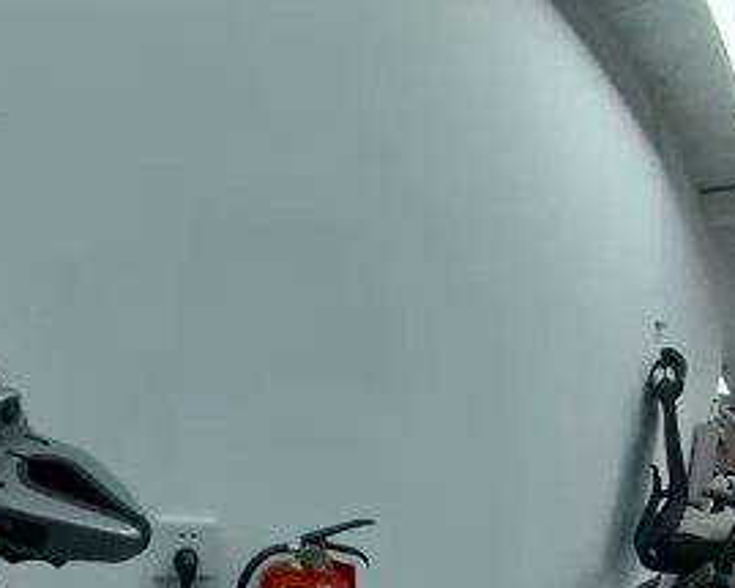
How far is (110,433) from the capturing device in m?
0.44

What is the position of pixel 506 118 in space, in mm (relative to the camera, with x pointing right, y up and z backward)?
(346, 459, -1067)

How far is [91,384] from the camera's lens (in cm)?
44.5

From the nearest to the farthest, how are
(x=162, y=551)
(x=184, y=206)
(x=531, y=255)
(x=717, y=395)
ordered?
(x=162, y=551) < (x=184, y=206) < (x=531, y=255) < (x=717, y=395)

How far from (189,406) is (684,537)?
5.259ft

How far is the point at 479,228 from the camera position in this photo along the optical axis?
92.9cm

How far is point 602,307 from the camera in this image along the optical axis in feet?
4.24

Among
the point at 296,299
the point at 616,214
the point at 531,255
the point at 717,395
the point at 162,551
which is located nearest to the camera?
the point at 162,551

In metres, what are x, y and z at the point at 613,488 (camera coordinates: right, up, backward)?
(0.947, -0.668, -1.297)

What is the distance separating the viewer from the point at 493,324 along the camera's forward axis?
91.5cm

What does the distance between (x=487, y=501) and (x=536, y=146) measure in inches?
37.42

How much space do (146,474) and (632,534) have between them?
1.95m

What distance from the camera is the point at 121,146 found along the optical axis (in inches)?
20.58

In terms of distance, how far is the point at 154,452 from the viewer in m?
0.47

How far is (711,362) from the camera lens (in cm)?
254.7

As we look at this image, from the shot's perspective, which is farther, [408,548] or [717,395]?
[717,395]

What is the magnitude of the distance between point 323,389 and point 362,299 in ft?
0.55

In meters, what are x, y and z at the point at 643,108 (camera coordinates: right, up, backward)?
(1.337, 1.011, -1.916)

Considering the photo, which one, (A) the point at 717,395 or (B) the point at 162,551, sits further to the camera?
(A) the point at 717,395

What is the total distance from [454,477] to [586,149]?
1.18 metres

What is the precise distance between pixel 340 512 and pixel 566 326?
33.35 inches

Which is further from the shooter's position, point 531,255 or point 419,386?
point 531,255

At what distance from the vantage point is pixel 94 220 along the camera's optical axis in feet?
1.60
